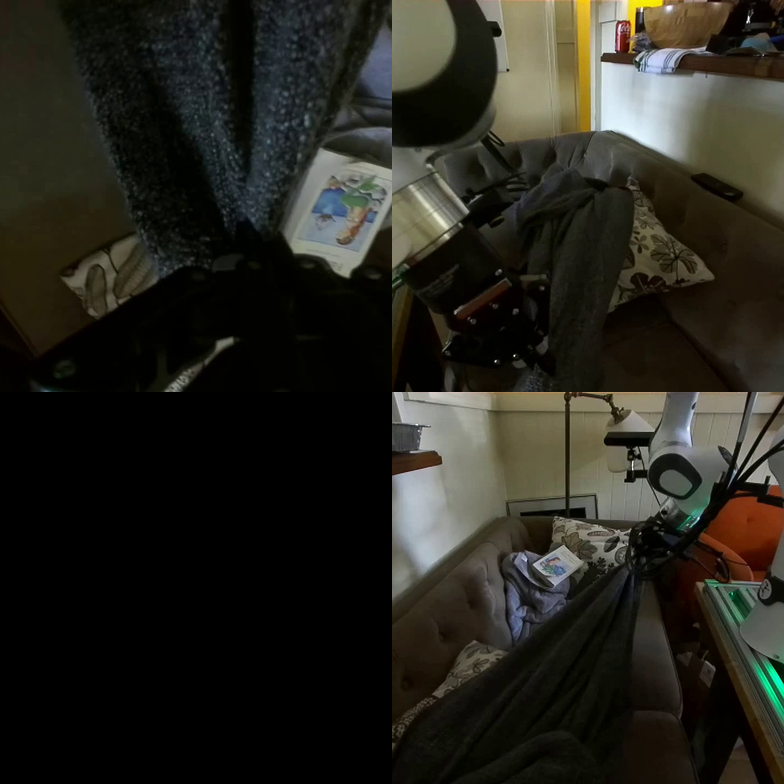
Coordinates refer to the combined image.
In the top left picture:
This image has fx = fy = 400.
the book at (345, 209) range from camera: 57 cm
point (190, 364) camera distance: 12 cm
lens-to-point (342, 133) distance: 57 cm
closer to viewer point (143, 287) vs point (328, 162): point (328, 162)
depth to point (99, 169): 53 cm
